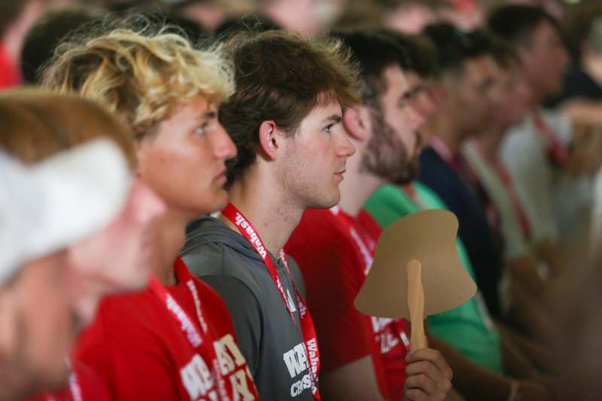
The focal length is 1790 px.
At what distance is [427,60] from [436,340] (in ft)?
4.03

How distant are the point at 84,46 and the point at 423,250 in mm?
933

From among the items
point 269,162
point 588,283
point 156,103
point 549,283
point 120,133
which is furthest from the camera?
point 549,283

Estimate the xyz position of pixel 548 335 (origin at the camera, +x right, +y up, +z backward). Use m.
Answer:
(0.39, -0.21, -2.81)

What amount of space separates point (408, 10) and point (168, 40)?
29.1ft

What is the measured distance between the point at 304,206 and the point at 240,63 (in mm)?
388

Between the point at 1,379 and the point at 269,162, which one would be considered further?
the point at 269,162

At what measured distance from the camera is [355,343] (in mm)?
4742

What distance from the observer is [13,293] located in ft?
7.45

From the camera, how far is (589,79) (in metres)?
14.5

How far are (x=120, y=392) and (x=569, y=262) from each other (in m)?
0.85

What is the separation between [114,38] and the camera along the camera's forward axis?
3.67 metres

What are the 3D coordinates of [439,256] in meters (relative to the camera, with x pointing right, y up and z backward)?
(0.32, -0.13, -4.14)

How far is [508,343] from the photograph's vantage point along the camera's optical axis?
7449 millimetres

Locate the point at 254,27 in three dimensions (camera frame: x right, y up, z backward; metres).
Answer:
(-0.13, 0.47, -4.92)

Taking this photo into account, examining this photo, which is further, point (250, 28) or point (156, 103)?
point (250, 28)

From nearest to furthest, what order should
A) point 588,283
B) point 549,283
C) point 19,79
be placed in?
point 588,283 < point 19,79 < point 549,283

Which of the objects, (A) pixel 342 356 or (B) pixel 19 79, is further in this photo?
(B) pixel 19 79

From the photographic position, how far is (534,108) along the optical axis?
39.0 ft

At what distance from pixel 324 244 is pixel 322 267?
0.25 feet

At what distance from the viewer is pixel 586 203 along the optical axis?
438 inches

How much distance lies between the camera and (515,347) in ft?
26.7

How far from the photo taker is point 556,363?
2.20m
